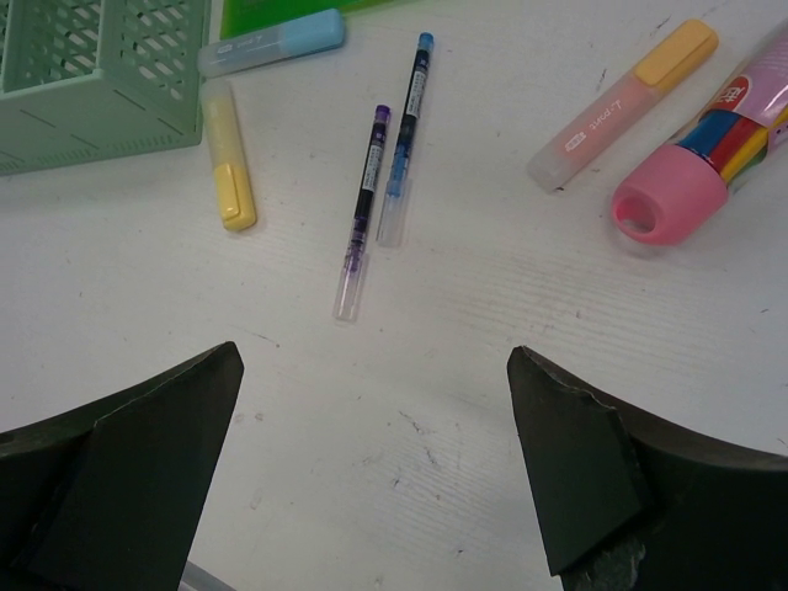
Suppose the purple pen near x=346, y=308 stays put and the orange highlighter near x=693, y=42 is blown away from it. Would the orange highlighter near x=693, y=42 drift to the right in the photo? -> yes
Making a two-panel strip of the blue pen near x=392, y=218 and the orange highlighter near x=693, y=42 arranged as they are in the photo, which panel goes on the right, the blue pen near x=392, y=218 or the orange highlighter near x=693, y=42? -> the orange highlighter
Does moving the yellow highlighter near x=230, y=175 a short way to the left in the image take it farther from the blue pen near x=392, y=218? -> yes
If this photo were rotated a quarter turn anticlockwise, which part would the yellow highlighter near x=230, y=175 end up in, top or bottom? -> bottom
